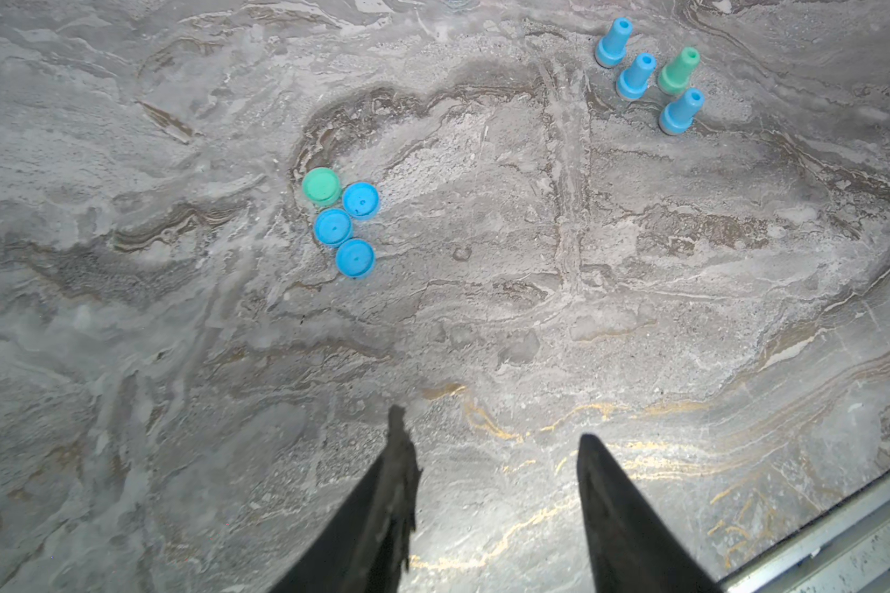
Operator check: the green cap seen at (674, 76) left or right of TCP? right
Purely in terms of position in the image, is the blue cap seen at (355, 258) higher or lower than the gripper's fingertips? higher
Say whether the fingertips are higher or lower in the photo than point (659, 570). higher
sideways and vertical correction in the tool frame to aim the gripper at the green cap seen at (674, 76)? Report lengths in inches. right: 6.2 in; up: 2.9 in
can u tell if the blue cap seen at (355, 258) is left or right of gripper left
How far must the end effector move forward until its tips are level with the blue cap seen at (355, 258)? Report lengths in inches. 6.5 in
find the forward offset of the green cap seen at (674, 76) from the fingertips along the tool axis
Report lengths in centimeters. 28.8 cm
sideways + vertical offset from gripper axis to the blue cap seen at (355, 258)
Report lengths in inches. left: 3.9 in; down: 1.2 in
